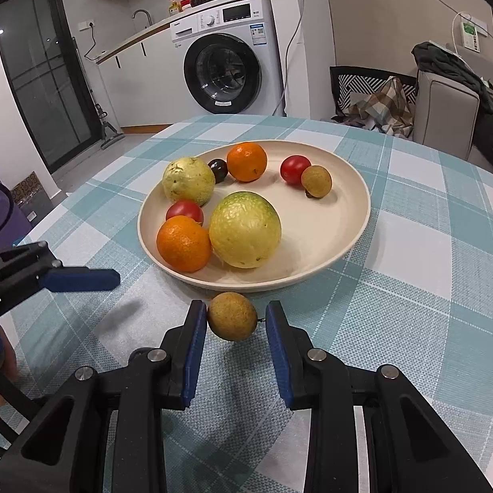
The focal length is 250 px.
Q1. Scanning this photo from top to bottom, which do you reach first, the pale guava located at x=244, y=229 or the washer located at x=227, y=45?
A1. the washer

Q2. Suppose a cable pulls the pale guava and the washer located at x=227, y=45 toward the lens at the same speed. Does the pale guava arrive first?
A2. yes

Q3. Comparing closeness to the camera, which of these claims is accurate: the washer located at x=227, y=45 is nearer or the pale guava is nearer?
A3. the pale guava is nearer

